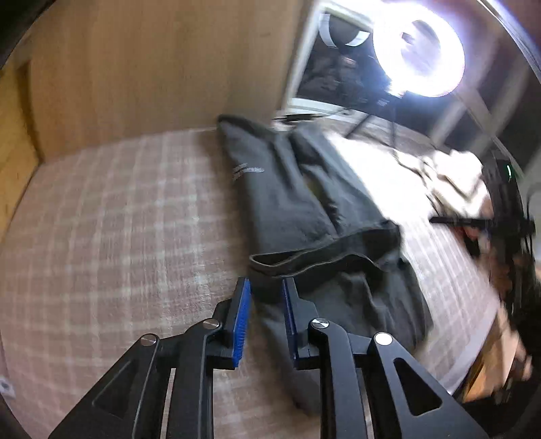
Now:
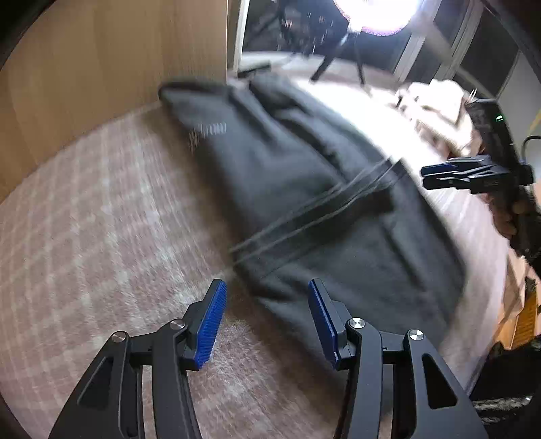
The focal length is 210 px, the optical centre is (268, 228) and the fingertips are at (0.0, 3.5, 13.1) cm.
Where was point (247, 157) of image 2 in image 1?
[269, 195]
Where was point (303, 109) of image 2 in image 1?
[324, 167]
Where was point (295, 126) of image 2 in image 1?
[313, 180]
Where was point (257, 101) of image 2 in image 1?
[291, 151]
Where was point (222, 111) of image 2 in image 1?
[263, 154]
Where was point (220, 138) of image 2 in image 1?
[256, 177]
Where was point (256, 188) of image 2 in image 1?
[269, 220]
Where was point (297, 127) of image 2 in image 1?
[314, 181]
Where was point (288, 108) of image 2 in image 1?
[312, 164]
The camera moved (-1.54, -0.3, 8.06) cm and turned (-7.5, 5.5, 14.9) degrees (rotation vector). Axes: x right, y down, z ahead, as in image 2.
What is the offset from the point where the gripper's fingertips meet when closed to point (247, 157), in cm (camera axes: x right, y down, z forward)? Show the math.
Match in image 1: (269, 195)
Lens distortion: too large to triangulate
Depth ≈ 20.5 cm
Right of the camera ≈ -2.2 cm
Down from the camera ≈ -7.4 cm
Offset = (right, down, depth) - fingertips = (-2.2, -7.4, 20.5) - (0.0, 3.5, 13.1) = (-2.2, -10.9, 7.4) cm
Between the fingers? no
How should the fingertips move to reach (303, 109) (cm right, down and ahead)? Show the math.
Match in image 1: (324, 167)
Lens distortion: too large to triangulate
Depth ≈ 25.7 cm
Right of the camera ≈ 4.9 cm
Down from the camera ≈ -16.7 cm
Offset = (right, down, depth) - fingertips = (4.9, -16.7, 25.7) - (0.0, 3.5, 13.1) = (4.9, -20.2, 12.6) cm
Between the fingers? no
